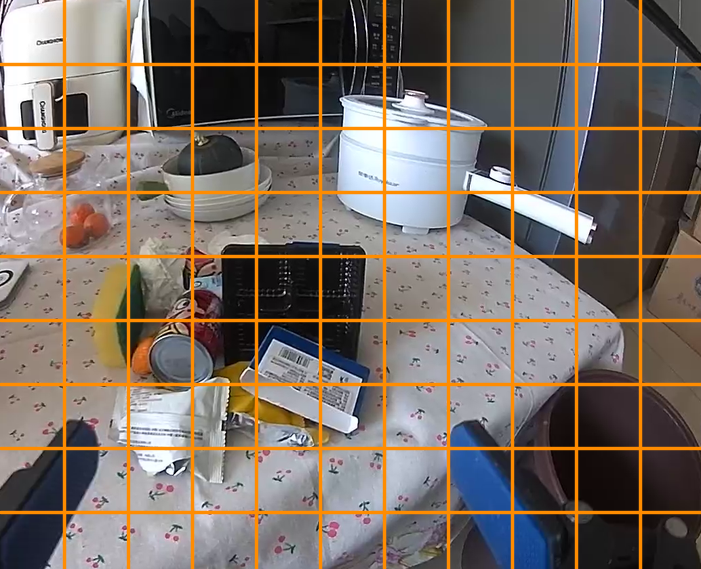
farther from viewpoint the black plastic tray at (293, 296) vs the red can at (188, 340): black plastic tray
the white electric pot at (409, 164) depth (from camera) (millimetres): 564
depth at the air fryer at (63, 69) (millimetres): 496
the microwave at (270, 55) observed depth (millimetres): 603
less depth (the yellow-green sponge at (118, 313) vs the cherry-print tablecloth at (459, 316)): yellow-green sponge
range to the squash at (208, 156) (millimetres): 560
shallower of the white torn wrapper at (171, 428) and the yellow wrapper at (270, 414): white torn wrapper
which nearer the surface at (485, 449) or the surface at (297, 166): surface at (485, 449)
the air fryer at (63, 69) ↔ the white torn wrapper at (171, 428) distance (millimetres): 619
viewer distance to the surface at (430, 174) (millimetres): 574
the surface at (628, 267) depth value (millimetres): 969
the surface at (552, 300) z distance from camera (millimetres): 512
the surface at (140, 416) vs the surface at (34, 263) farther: surface at (34, 263)
